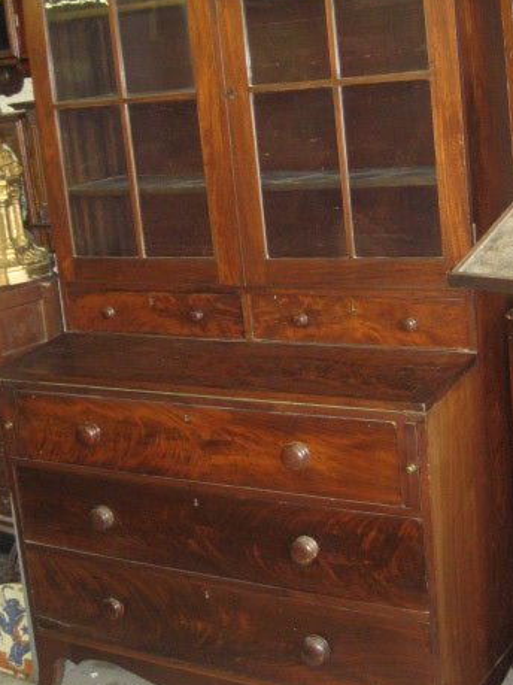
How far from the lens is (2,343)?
3.07 m

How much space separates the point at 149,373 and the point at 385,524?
688 millimetres

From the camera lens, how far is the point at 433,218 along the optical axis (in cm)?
247

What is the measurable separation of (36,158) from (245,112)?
3.26 feet

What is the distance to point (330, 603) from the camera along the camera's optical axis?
2.47 metres

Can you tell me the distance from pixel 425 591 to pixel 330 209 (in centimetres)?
90

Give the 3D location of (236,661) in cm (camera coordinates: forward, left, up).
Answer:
(266, 5, -77)

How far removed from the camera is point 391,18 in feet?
7.87

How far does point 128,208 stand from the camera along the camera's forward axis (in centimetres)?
287

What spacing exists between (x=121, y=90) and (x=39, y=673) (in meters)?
1.59

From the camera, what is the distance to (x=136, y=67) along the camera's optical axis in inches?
108

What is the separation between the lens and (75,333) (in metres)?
3.06

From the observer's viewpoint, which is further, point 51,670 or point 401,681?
point 51,670

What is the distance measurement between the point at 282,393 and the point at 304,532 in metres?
0.32

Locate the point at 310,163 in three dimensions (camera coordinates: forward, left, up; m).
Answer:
(2.58, -0.13, 0.43)

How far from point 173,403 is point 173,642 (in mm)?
636

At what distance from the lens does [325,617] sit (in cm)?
249

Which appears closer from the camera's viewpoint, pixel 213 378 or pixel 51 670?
pixel 213 378

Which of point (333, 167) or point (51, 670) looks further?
point (51, 670)

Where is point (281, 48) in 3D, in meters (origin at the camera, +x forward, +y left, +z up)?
(2.54, -0.06, 0.69)

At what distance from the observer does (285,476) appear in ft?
8.03
